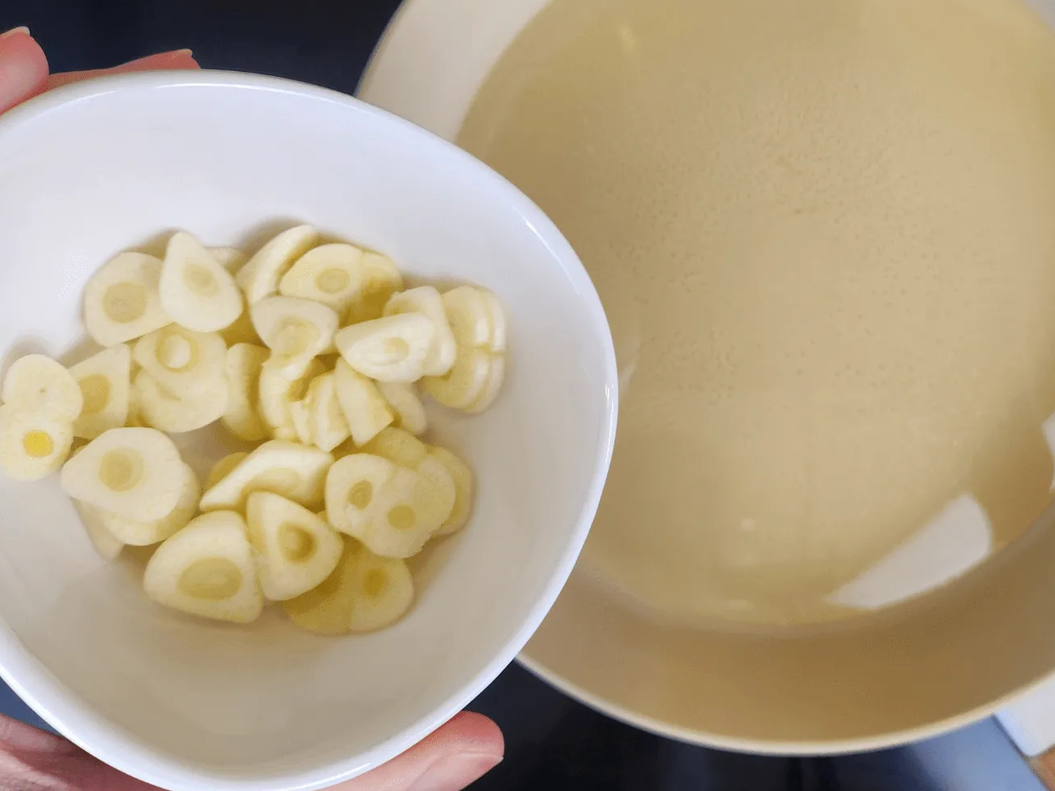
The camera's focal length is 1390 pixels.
> The sliced garlic clove seen at 273,476 — depth (m)? Roughly is fine. Format: JSON
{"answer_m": 0.26}
> what depth is the pile of sliced garlic at
Report lengths in m. Roughly is fine. Format: JSON
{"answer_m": 0.26}
> the depth at the white ceramic bowl seen at 30,533 (m)? Roughly is fine. Format: JSON
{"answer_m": 0.24}
> What's the distance from my viewpoint to the spot at 137,516 (m)? Roughly is fine. Format: JSON
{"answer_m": 0.25}
